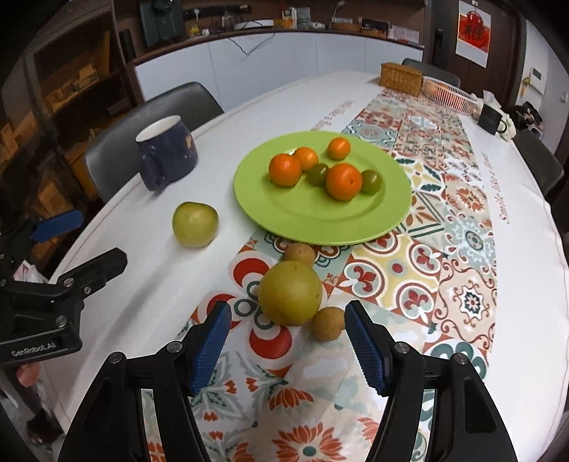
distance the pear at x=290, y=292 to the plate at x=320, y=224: 9.2 cm
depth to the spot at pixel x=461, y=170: 29.3 cm
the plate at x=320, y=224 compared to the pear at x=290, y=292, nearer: the pear
